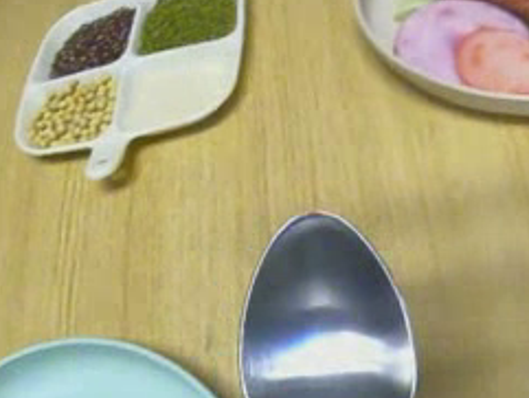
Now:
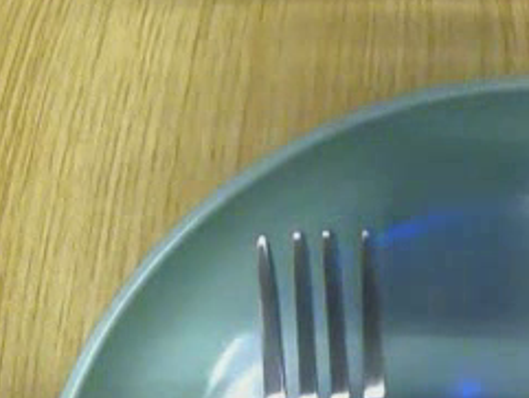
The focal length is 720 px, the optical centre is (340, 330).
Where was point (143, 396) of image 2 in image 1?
out of view
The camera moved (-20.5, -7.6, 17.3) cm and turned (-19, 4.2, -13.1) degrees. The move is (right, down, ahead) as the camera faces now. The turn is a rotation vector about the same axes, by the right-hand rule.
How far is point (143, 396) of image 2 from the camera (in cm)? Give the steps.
Same point in image 1: out of view, so can't triangulate
Depth ≈ 14.8 cm
